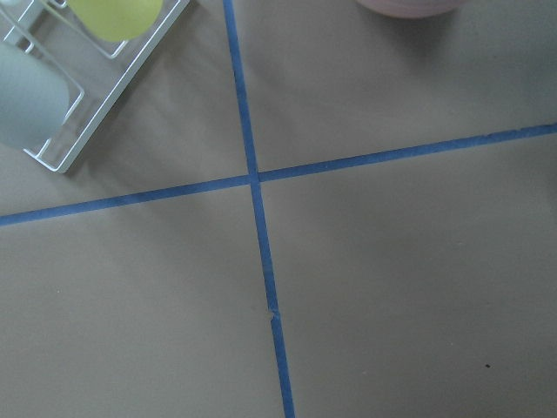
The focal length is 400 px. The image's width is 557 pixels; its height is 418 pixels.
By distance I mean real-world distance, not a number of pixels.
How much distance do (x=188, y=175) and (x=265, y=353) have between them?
195 millimetres

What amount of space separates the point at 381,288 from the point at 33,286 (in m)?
0.349

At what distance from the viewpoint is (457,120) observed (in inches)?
16.44

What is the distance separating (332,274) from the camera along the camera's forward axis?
1.334 ft

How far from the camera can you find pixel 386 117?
41.8 centimetres

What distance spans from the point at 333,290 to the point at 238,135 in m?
0.185

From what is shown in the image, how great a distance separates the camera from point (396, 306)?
0.404 metres

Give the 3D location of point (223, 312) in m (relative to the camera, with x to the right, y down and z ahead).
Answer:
(-0.056, 0.101, 0.404)

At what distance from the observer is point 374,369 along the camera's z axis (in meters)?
0.400

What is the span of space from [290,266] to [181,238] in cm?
11.3

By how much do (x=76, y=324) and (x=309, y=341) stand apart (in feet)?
0.764

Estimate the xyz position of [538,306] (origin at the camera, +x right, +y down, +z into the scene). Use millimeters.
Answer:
(260, 96, 404)

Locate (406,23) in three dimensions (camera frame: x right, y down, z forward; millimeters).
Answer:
(134, -197, 425)

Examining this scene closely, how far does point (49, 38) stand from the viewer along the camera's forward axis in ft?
1.379

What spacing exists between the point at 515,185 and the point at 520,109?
0.261 ft

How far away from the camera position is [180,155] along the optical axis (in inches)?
16.33

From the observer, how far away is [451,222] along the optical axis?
0.410m

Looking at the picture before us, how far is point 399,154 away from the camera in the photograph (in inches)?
16.34
